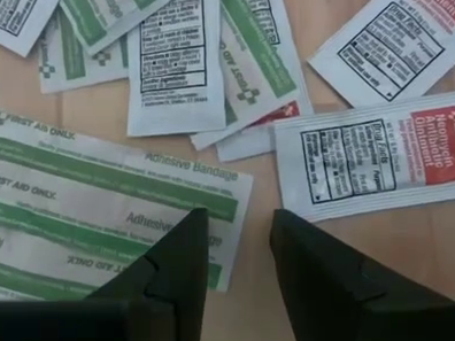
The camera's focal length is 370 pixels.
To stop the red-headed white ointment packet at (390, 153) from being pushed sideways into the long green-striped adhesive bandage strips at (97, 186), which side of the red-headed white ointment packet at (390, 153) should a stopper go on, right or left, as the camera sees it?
Left.
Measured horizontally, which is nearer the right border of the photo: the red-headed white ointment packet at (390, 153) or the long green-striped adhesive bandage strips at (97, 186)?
The red-headed white ointment packet.
